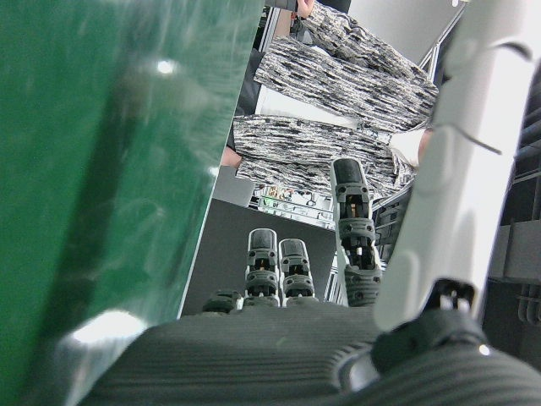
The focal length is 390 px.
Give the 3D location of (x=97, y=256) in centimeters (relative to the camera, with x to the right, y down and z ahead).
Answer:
(-5.4, 1.6, 12.1)

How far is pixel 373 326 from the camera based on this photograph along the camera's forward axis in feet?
0.30

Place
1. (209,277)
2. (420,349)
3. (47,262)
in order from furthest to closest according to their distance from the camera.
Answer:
1. (209,277)
2. (47,262)
3. (420,349)

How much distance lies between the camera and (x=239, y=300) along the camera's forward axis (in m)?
0.20

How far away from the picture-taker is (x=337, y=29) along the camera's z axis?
1.26 m

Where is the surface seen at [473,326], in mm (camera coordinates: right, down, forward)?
(37, 22, 72)

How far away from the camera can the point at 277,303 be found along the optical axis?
0.22 metres

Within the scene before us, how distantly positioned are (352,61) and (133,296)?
4.102 feet

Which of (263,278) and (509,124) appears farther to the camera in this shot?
(263,278)

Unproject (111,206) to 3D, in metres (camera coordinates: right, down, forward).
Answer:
(-0.050, 0.000, 0.121)

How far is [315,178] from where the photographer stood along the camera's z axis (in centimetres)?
129.4

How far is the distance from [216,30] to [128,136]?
0.290ft

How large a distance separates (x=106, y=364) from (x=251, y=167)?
1185 millimetres

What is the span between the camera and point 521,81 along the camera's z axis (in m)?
0.08

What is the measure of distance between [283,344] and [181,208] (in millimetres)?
133

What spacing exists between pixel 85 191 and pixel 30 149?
27 mm

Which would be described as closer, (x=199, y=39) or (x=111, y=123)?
(x=111, y=123)

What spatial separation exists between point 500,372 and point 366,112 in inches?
48.74

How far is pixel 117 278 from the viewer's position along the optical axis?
141 millimetres

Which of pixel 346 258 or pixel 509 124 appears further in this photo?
pixel 346 258

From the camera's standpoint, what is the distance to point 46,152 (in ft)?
0.27

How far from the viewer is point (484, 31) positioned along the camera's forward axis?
0.08 meters

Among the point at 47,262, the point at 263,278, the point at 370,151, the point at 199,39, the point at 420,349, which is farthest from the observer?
the point at 370,151
